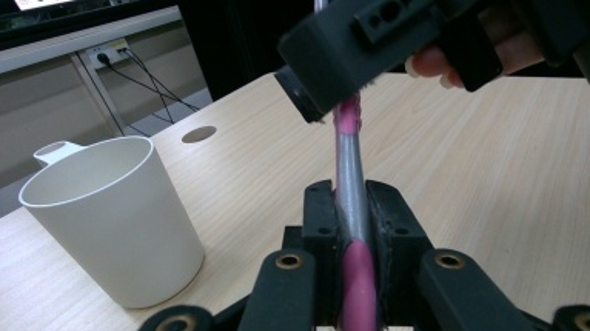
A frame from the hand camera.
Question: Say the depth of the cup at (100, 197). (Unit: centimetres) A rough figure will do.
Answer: Close to 17 cm.

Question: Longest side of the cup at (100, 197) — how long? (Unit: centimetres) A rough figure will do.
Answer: It measures roughly 14 cm.

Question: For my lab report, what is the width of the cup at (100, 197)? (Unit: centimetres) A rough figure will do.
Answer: Best guess: 7 cm.

